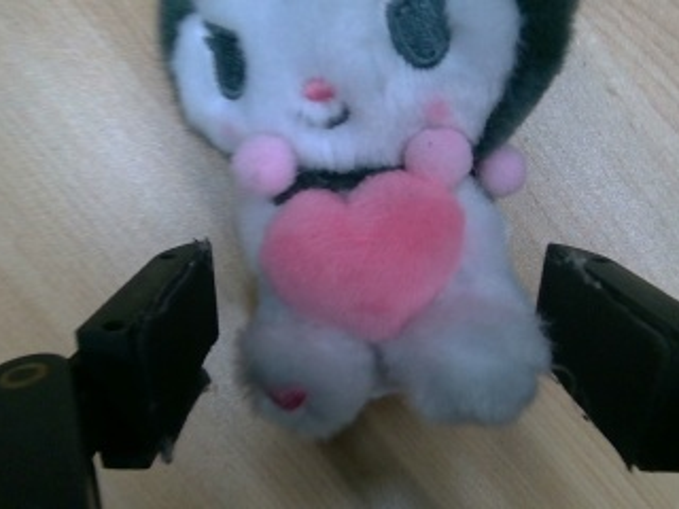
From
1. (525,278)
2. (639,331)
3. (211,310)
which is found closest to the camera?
(639,331)

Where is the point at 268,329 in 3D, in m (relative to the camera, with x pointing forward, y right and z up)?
(0.078, -0.012, -0.013)

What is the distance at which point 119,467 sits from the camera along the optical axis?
0.231 ft

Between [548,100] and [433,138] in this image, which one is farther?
[548,100]

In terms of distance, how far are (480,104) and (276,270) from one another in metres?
0.041

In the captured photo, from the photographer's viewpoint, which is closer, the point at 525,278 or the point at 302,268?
the point at 302,268

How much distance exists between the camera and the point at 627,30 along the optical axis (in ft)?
0.362

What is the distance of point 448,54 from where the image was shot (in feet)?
0.220

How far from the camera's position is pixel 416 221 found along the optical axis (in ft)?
0.229

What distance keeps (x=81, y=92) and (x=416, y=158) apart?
0.303 feet

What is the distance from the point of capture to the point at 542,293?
0.305ft

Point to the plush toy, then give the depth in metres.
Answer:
[368,244], 0.070 metres

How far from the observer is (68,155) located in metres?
0.117

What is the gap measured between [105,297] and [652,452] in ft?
0.395

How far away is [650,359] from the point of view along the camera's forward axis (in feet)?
0.209

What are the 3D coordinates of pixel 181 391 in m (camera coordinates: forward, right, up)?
(0.078, -0.027, -0.023)

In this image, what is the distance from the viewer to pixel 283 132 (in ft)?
0.240
